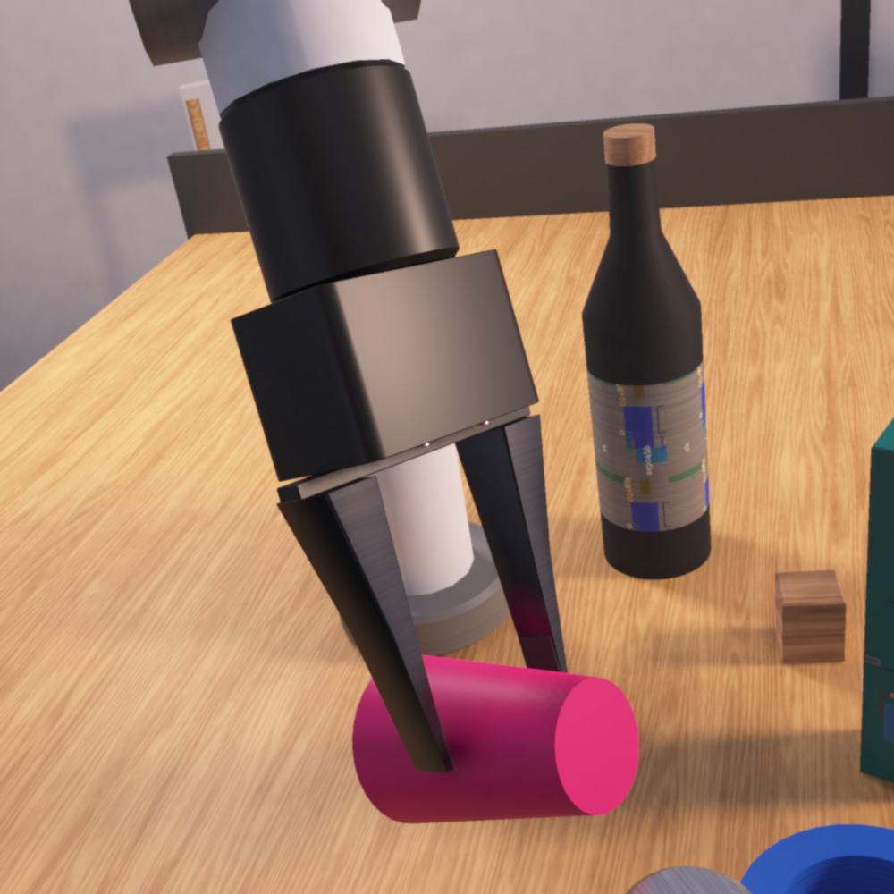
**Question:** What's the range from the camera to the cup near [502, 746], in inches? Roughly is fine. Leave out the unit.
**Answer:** 17

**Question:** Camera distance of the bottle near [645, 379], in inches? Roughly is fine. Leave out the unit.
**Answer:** 29

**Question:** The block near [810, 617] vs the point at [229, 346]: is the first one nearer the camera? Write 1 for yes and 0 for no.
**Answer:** 1

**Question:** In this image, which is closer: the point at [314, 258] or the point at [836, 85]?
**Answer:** point at [314, 258]

